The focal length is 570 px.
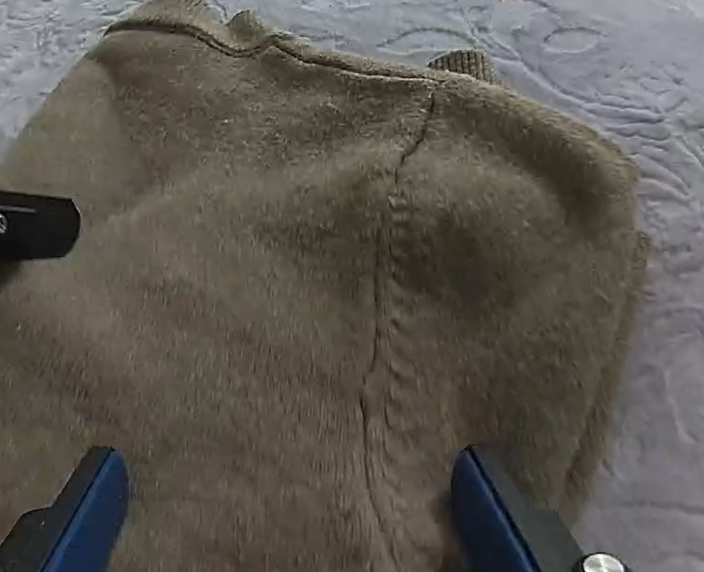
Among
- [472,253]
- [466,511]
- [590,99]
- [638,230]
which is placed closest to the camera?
[466,511]

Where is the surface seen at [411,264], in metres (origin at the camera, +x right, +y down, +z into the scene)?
(0.015, -0.006, 0.145)

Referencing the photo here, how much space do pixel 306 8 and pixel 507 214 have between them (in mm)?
178

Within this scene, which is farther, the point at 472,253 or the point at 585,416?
the point at 472,253

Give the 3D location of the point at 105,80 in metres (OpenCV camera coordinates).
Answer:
(-0.096, -0.083, 0.200)

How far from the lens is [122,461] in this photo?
0.107m

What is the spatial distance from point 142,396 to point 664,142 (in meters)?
0.209

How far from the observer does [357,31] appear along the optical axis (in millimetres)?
252

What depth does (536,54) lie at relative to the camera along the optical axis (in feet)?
0.768

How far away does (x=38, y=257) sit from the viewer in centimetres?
14.4

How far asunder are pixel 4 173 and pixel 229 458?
5.42 inches

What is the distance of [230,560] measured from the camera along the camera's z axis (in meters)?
0.105

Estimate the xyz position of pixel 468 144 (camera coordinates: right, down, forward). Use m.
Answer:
(0.036, -0.042, 0.166)

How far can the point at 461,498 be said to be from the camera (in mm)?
109

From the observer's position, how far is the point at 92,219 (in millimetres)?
163

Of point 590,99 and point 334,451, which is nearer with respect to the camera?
point 334,451

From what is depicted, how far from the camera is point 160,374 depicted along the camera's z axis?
5.11 inches

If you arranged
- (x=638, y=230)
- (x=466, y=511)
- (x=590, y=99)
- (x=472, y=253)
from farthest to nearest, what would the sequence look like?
(x=590, y=99)
(x=638, y=230)
(x=472, y=253)
(x=466, y=511)

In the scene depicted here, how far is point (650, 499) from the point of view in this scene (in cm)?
13.5

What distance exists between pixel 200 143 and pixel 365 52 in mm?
103

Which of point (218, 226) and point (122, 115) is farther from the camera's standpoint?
point (122, 115)

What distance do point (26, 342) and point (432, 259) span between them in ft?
0.357

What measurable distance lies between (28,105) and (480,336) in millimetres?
250
